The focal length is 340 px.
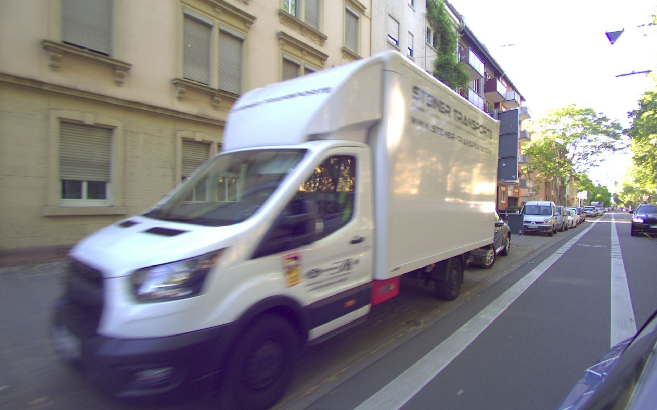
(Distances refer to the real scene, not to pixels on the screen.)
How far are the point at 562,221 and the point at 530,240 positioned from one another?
922 cm

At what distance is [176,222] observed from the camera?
109 inches

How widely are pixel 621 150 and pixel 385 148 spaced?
219 ft

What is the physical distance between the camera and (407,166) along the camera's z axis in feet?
12.7

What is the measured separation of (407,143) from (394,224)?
92cm

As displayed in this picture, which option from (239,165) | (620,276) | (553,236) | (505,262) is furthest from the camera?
(553,236)

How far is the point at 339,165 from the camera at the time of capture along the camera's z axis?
128 inches

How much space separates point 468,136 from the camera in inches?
214

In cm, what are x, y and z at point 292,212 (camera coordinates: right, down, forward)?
(-25, 8, 266)

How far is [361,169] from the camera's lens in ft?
11.1

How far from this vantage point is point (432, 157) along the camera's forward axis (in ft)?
14.4

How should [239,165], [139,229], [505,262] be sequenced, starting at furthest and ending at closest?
[505,262] > [239,165] > [139,229]

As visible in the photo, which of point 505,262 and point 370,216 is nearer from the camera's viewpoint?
point 370,216

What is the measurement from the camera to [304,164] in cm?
289

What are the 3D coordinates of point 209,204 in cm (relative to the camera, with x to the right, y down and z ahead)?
(-97, 3, 288)

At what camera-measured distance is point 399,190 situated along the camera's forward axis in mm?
3808

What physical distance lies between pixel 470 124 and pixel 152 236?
4900mm

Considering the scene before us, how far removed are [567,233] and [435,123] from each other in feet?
58.3

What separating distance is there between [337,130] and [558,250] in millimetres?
10905

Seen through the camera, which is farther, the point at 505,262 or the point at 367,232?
the point at 505,262

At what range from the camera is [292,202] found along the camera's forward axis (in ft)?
8.73

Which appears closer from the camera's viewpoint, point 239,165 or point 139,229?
point 139,229

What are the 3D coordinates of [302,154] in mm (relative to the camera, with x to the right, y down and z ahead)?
(-205, -426, 3193)
